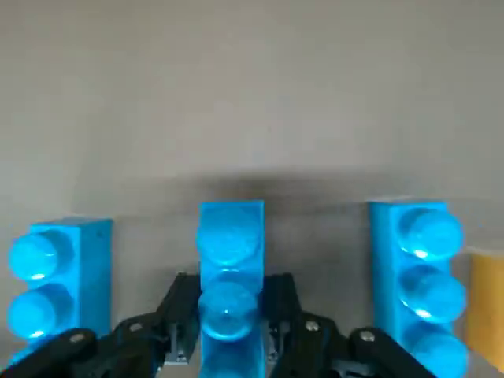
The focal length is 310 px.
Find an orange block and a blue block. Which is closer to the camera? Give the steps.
Orange block: pixel (488, 295), depth ≈ 18.8 cm
Blue block: pixel (231, 267), depth ≈ 13.1 cm
Comparison: 13.1 < 18.8
Answer: blue block
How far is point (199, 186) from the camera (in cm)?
21.1
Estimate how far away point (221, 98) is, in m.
0.208
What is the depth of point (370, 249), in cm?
20.7
